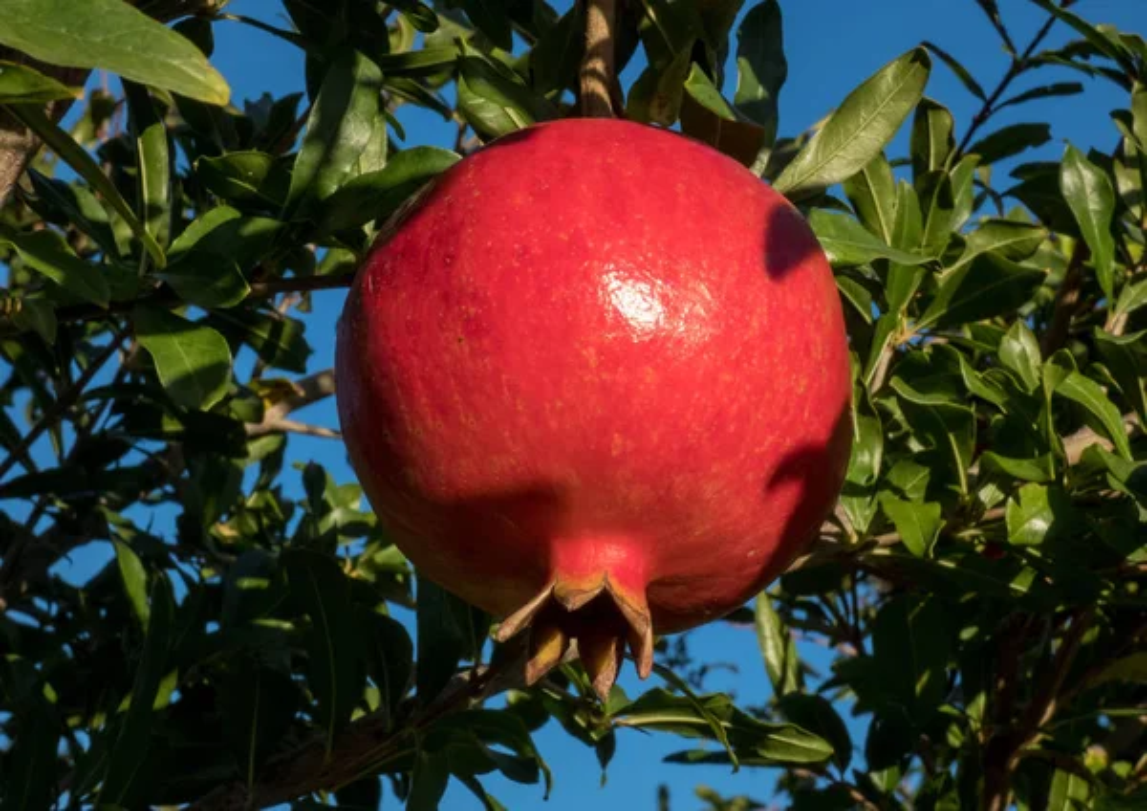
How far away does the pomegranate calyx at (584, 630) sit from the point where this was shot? Around 430 mm.
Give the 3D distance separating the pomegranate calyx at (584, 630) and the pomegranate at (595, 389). Close to 62 mm.
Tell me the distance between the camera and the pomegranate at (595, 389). The depth is 388 mm.
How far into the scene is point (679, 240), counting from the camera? Looks like 404 mm.
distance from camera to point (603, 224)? Maybe 400 mm.
